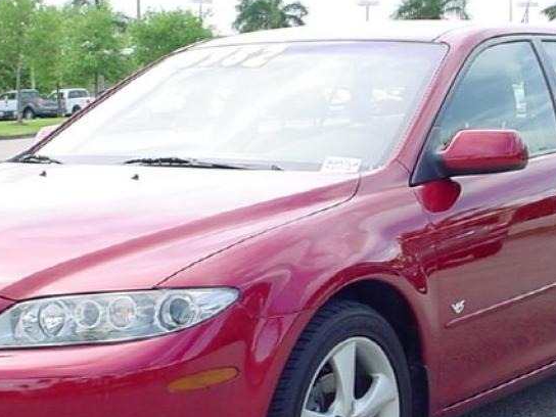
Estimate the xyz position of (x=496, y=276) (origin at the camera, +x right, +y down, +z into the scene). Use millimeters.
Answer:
(722, 225, 4072)

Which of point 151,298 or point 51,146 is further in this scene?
point 51,146

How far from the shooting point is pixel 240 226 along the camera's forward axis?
3346 millimetres

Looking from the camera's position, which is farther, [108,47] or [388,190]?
[108,47]

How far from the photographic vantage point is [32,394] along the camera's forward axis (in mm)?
2896

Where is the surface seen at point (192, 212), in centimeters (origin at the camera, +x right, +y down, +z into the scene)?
(-24, 1, 344)

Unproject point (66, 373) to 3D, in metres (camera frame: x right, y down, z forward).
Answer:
(-0.50, 0.39, 2.90)

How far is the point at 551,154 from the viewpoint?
182 inches

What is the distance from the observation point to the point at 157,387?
2932mm

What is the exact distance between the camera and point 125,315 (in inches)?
118

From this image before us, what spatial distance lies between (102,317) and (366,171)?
1.17 metres

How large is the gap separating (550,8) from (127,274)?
242 feet

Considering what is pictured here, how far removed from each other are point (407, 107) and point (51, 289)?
1576mm

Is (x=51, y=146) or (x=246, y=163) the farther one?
(x=51, y=146)

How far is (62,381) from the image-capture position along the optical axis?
289cm

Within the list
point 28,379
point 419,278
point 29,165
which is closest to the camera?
point 28,379

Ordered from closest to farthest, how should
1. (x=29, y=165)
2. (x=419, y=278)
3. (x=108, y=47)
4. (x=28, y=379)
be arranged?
(x=28, y=379) < (x=419, y=278) < (x=29, y=165) < (x=108, y=47)

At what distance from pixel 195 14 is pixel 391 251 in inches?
2197

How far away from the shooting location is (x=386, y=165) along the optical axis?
12.7 ft

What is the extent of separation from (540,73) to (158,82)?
4.96 feet

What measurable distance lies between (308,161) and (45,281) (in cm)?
120

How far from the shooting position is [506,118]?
4509 millimetres

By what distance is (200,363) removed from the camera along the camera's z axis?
2983 millimetres
